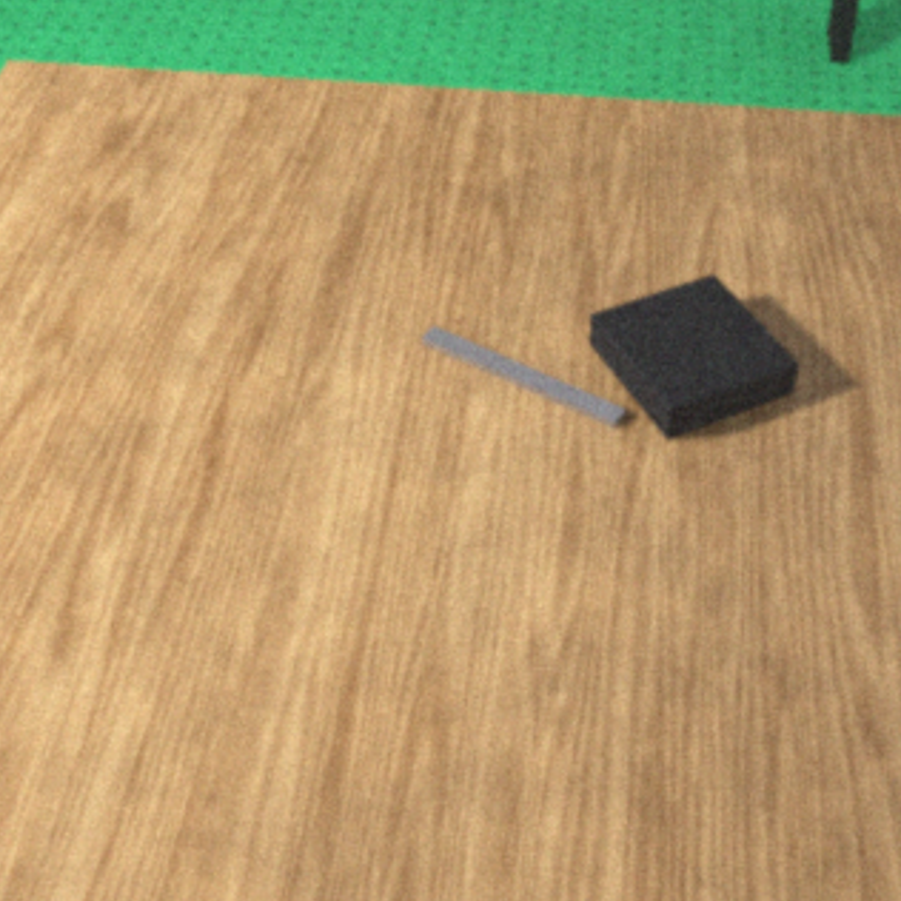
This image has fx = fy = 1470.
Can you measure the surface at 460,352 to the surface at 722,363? 21.4 centimeters
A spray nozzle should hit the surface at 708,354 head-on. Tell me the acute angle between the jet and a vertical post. 0 deg
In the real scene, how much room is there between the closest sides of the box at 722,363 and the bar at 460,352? 1.5 centimeters
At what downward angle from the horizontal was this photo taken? 46 deg
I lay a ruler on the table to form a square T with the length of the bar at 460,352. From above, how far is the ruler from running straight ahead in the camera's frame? 35 deg
